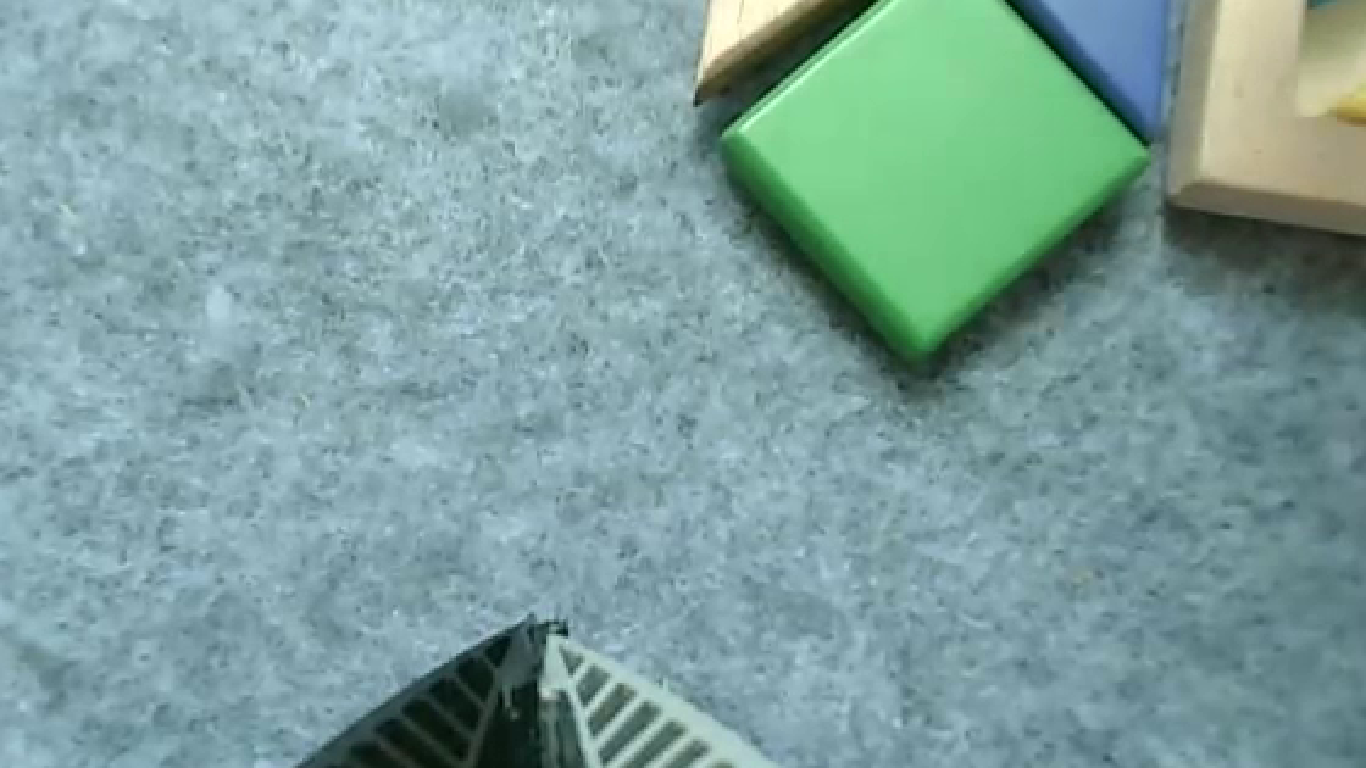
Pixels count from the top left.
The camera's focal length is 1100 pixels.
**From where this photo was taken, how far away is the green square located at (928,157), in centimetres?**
Approx. 12.7 cm.

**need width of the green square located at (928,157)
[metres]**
Approx. 0.036 m.

